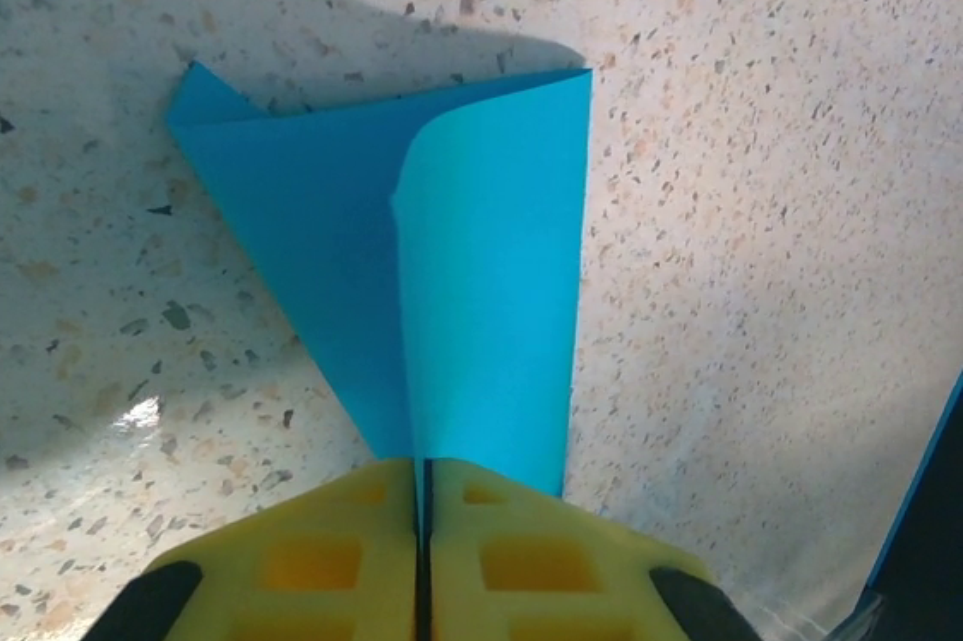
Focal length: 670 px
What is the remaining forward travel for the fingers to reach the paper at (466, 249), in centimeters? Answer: Around 4 cm to go.
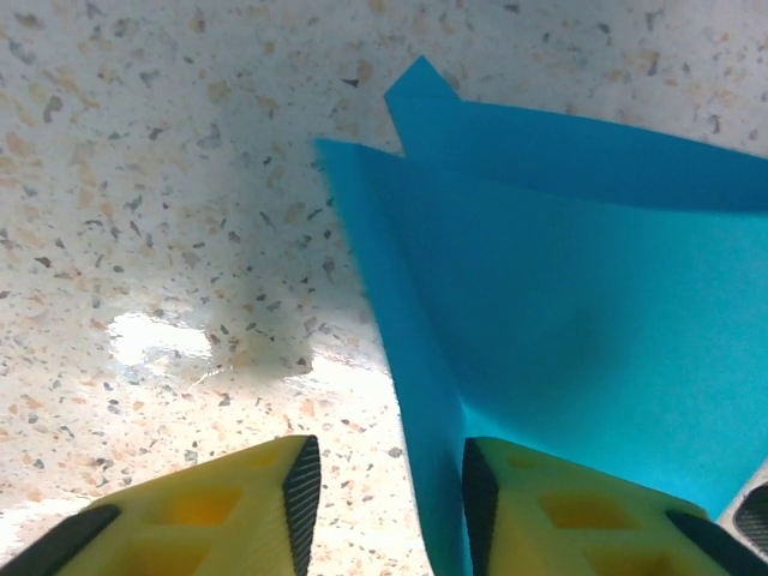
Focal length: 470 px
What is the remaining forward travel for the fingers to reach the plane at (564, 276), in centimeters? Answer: Around 3 cm to go.
